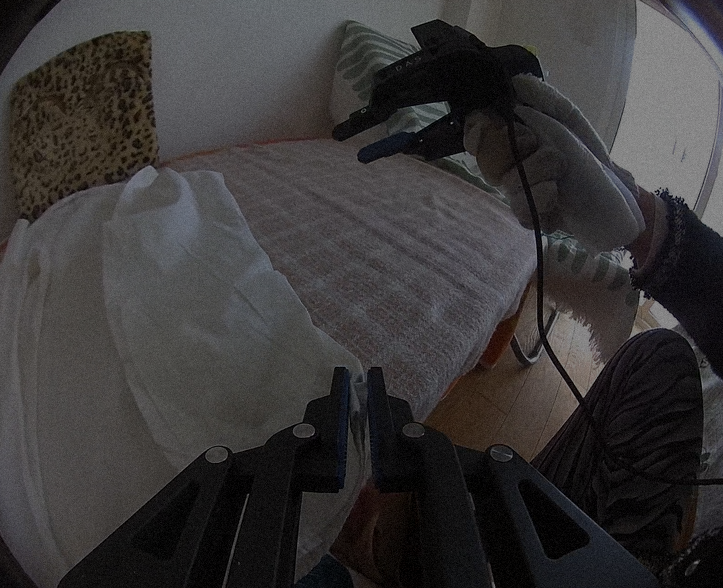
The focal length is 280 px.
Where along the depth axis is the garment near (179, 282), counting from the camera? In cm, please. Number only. 17.8
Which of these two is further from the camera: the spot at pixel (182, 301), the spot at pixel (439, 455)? spot at pixel (182, 301)
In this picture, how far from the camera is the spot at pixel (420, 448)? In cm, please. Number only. 6.9
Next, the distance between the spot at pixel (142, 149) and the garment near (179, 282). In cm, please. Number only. 46.3
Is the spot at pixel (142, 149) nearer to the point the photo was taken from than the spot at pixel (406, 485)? no
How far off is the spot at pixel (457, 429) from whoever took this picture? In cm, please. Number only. 54.0
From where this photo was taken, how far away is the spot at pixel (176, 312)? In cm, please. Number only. 15.8
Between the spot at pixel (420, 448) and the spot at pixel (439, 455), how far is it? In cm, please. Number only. 0.6
